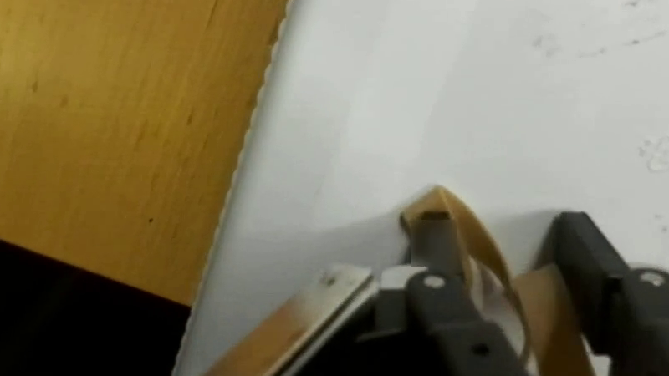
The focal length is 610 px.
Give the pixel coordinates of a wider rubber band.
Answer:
(556, 319)

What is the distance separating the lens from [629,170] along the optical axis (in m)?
0.154

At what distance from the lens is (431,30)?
0.488ft

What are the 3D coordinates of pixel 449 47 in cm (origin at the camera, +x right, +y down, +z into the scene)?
(2.8, -3.5, 15.0)

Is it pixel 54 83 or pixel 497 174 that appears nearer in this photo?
pixel 497 174

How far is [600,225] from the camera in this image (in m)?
0.159

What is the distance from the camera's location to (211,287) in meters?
0.176

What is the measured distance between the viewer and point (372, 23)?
0.148 metres

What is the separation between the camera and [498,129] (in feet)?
0.508

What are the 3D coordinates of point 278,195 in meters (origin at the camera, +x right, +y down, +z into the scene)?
(-0.015, 0.002, 0.165)

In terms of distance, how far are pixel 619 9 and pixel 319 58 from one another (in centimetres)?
7.4

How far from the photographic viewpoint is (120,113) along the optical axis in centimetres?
32.9

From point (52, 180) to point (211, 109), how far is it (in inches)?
3.74

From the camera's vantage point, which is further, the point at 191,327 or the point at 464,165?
the point at 191,327

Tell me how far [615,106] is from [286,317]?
3.84 inches

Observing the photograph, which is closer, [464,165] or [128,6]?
[464,165]

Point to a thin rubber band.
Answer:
[486, 249]

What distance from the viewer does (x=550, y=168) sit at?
156 mm

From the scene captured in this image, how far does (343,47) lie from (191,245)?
0.721 ft
